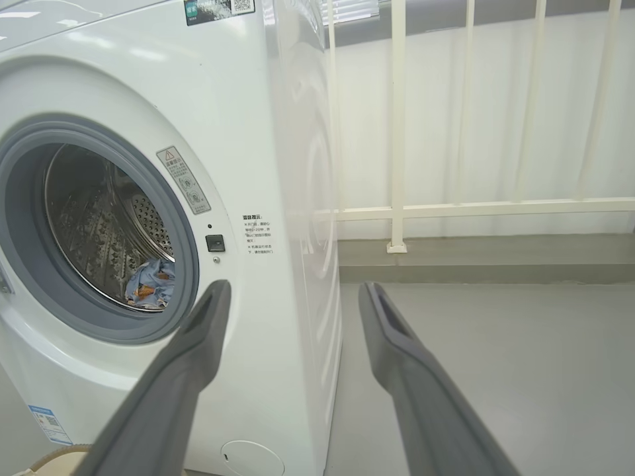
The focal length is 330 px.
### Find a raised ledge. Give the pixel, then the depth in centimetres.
523,258, 115 centimeters

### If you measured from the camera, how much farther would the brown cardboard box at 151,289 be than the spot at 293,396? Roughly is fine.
The camera can't see the brown cardboard box from here.

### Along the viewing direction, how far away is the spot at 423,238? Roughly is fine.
~137 centimeters

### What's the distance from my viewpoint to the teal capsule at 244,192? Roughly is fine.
I can't see the teal capsule here.

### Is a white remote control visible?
No

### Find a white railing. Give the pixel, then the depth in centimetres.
397,131, 118 centimeters

